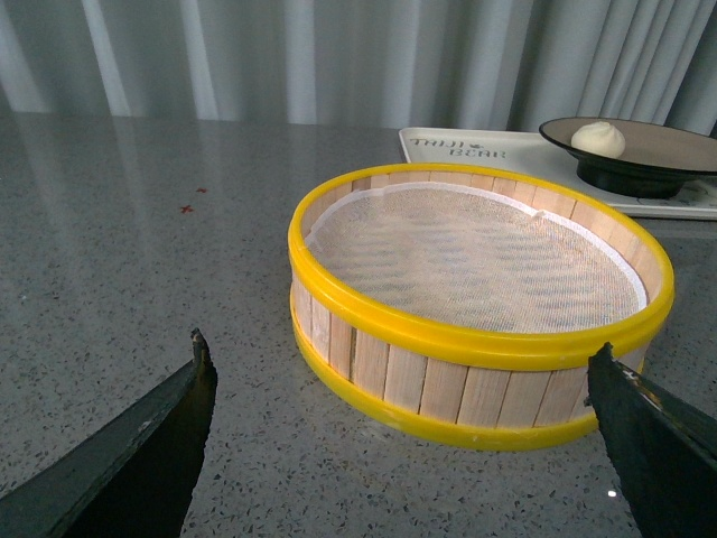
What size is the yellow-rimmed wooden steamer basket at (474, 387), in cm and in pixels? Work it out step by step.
Physical size ≈ 17.1 cm
Edges: (292, 270), (649, 342)
Apparent size = √((649 - 292)² + (342 - 270)²) = 364 px
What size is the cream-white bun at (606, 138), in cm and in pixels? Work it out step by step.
Physical size ≈ 5.5 cm
Edges: (575, 131), (624, 143)
Apparent size = √((624 - 575)² + (143 - 131)²) = 50 px
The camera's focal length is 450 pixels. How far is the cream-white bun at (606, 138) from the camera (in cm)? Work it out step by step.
Depth = focal length × physical size / apparent size = 450 × 5.5 / 50 = 49.5 cm
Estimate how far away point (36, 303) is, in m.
0.292
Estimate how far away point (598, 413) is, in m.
0.096
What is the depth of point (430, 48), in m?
0.654
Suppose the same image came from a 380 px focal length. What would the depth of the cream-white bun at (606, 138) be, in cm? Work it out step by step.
Depth = focal length × physical size / apparent size = 380 × 5.5 / 50 = 41.8 cm
